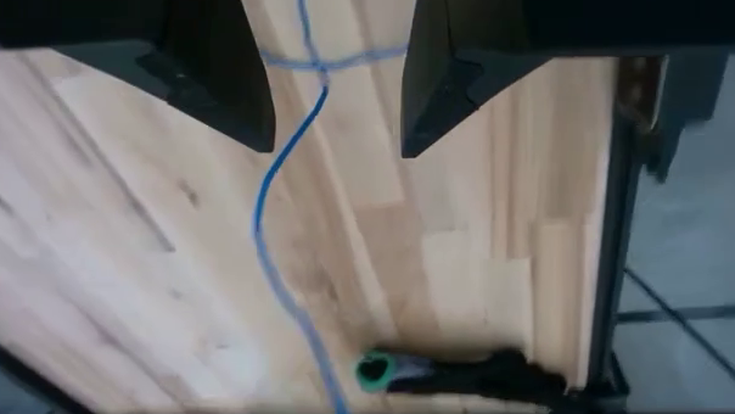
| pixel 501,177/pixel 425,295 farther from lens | pixel 425,295 |
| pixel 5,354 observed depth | 53.2 cm |
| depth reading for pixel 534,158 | 26.6 cm |
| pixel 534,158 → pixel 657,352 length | 169.6 cm |
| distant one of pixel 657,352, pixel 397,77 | pixel 657,352 |
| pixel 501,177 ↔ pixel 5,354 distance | 67.3 cm |
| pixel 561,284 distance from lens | 33.4 cm |
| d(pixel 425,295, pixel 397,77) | 20.4 cm |
